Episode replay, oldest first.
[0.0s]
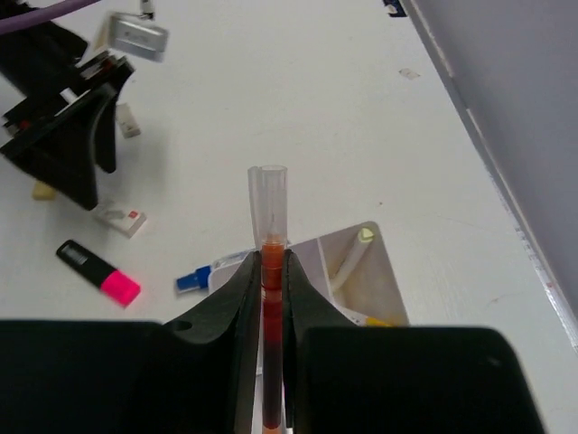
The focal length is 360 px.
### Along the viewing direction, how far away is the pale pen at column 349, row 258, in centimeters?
Around 32.0 cm

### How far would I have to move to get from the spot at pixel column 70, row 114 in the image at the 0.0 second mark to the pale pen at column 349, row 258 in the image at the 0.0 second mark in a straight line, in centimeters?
Around 25.9 cm

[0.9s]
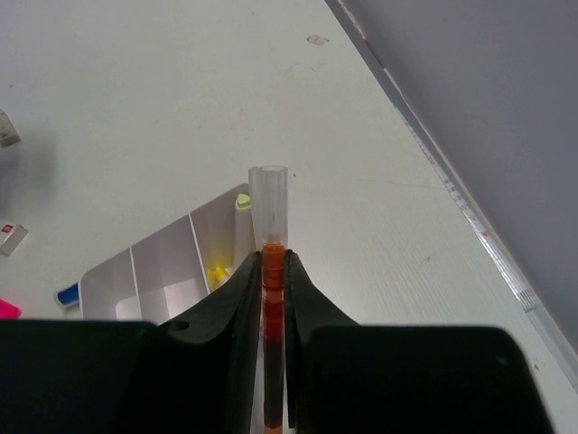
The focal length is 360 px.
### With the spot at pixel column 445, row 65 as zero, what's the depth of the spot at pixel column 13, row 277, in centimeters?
Around -6.6 cm

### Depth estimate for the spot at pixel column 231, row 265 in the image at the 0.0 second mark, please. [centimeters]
Around 32.3 cm

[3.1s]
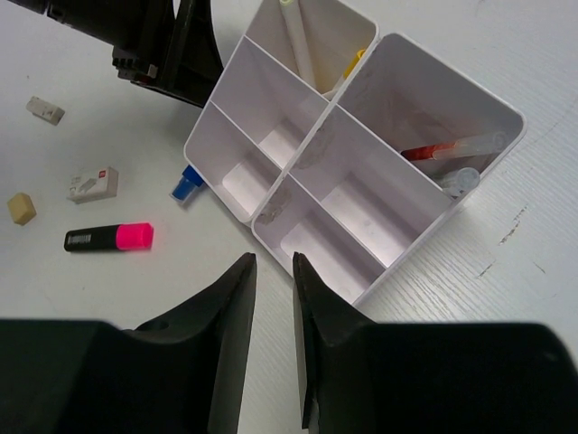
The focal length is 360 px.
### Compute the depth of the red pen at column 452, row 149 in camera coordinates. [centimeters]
Around 21.4 cm

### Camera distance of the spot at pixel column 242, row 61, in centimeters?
Around 27.1 cm

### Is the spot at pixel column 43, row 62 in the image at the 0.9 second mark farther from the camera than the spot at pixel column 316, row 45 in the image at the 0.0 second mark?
No

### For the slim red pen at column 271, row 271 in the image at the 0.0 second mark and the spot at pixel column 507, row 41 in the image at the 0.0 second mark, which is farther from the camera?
The spot at pixel column 507, row 41 in the image at the 0.0 second mark

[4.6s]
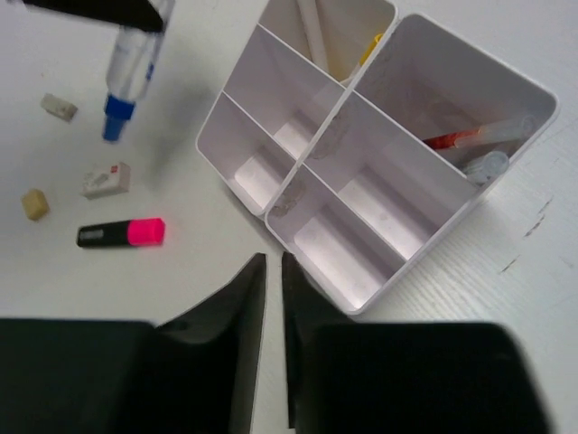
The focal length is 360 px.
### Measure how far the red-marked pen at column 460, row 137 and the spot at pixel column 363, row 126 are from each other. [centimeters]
Around 6.1 cm

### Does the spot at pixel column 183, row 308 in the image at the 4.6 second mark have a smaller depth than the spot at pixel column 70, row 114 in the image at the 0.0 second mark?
No

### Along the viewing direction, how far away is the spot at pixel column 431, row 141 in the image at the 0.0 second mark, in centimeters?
Around 51.5 cm

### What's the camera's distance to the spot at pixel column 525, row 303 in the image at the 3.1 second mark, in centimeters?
Around 26.6 cm

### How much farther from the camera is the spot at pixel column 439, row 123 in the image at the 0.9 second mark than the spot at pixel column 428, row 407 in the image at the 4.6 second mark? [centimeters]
42.0 cm

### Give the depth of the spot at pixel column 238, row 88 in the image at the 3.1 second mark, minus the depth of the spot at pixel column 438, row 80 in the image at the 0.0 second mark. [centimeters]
-29.0 cm

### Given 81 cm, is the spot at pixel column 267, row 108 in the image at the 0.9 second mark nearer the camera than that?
Yes

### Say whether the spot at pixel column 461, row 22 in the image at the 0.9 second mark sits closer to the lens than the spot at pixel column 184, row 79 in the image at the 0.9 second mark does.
Yes

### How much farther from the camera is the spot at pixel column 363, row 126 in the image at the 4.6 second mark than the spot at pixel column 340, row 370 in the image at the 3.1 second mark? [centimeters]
18.7 cm

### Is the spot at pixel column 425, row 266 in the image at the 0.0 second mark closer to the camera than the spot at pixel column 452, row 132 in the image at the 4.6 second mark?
No

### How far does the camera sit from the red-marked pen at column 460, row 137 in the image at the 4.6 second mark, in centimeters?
Around 21.4 cm

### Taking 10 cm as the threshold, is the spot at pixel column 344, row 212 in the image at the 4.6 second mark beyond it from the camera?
Yes

